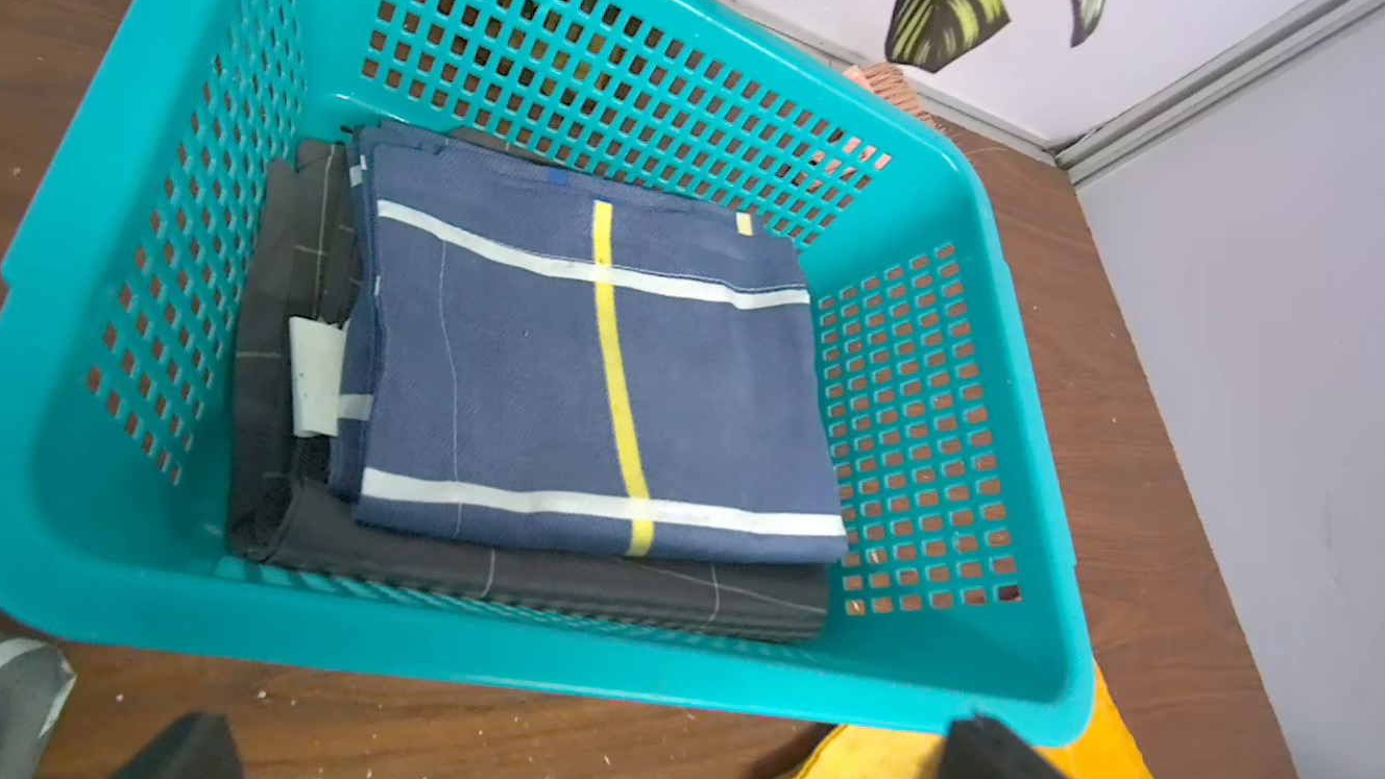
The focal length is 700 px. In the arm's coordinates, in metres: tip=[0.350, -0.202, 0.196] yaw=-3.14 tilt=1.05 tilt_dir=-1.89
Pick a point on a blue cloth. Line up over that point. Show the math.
Blue cloth: at (589, 380)
Going straight down, the gripper lands at: (326, 702)
Offset right in the picture ≈ 0.078 m
Offset up in the picture ≈ 0.109 m
Picture right, in the arm's axes = (cos(yaw), sin(yaw)) = (cos(-3.14), sin(-3.14)) = (-1.000, -0.002)
Picture up, in the arm's axes = (-sin(yaw), cos(yaw)) = (0.002, -1.000)
Move = offset right × picture right + offset up × picture up = 0.078 × (-1.000, -0.002) + 0.109 × (0.002, -1.000) = (-0.078, -0.109) m
Target = tip + move = (0.350, -0.202) + (-0.078, -0.109) = (0.272, -0.311) m
Length of the move = √((-0.078)² + (-0.109)²) = 0.134 m
Lined up already (within 0.02 m)? 0.134 ≥ 0.02, so no
